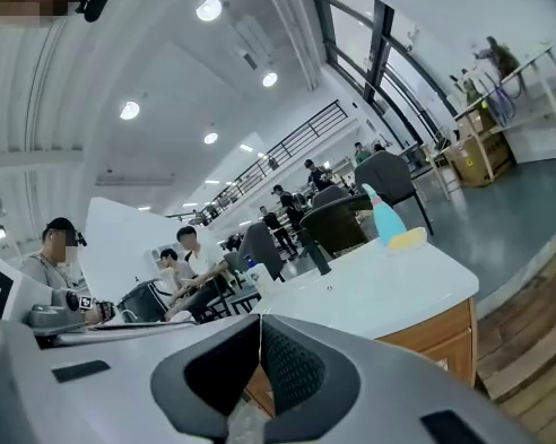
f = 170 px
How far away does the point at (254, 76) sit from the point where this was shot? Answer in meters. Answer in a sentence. The distance from the camera to the point at (254, 76) is 4.60 m.
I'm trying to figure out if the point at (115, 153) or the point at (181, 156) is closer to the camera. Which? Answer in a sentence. In the depth comparison of the point at (115, 153) and the point at (181, 156), the closer one is the point at (115, 153).
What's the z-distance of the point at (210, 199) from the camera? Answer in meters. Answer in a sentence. Relative to the camera, the point at (210, 199) sits at a depth of 7.37 m.
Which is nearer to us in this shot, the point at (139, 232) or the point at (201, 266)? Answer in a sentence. Looking at the point at (139, 232) and the point at (201, 266), the camera sits closer to the point at (201, 266).
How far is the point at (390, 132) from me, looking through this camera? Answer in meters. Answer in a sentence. Along the camera's viewing axis, the point at (390, 132) is 4.11 m out.
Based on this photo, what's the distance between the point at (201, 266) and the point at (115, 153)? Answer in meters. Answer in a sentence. The direct distance between the point at (201, 266) and the point at (115, 153) works out to 5.84 m.
